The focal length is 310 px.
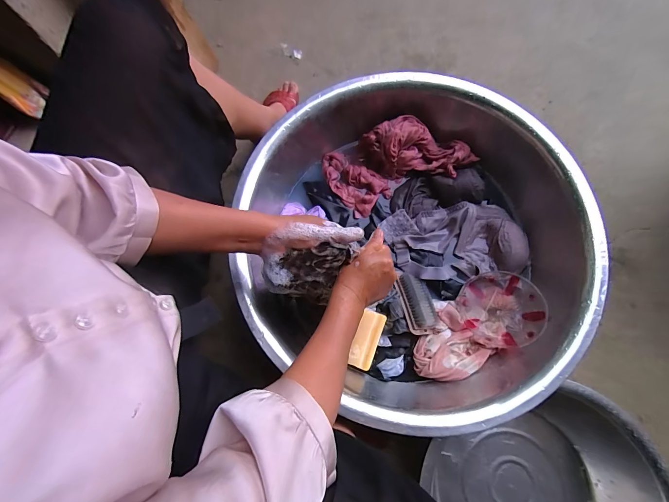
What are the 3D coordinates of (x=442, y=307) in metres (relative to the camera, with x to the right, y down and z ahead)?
(0.215, 0.113, 0.620)

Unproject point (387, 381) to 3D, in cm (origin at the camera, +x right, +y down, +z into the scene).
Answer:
(10.0, 24.3, 58.1)

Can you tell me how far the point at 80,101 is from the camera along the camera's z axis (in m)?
0.35

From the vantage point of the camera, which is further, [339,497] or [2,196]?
[339,497]

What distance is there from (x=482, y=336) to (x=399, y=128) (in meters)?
0.45

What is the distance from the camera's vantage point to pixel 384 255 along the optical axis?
0.45m

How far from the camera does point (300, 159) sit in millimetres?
676

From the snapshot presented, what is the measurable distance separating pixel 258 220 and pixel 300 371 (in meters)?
0.19

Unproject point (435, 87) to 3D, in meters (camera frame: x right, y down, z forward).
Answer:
(0.208, -0.335, 0.638)

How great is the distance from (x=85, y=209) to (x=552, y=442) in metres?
0.86

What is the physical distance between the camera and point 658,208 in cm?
78.4

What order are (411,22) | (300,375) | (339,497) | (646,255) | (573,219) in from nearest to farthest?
(339,497), (300,375), (573,219), (646,255), (411,22)

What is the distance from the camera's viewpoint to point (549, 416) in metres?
0.61

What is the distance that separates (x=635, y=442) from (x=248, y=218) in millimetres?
718

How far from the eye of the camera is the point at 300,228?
410mm

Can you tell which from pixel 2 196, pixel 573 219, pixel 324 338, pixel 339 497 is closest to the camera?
pixel 2 196

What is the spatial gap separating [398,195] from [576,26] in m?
0.85

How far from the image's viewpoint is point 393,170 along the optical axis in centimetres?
68.3

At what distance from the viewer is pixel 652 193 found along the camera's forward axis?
2.615 feet

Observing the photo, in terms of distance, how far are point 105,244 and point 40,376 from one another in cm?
16.5

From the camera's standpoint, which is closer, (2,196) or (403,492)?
(2,196)

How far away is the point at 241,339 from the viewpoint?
666 mm
